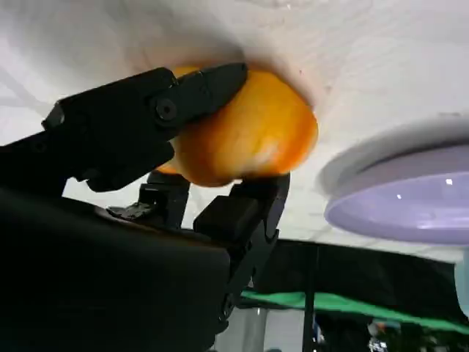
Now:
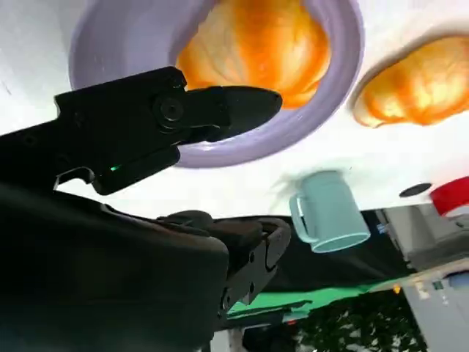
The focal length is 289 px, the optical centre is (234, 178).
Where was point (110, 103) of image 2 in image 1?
on the gripper
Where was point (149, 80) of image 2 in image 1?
on the gripper
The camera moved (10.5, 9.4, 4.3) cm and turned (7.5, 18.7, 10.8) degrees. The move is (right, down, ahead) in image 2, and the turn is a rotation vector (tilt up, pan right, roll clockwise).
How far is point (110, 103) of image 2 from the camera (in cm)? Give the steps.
In image 1: it moves with the camera, so can't triangulate
Depth ≈ 7.5 cm
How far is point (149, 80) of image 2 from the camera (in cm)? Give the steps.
In image 1: it moves with the camera, so can't triangulate
Depth ≈ 8.3 cm
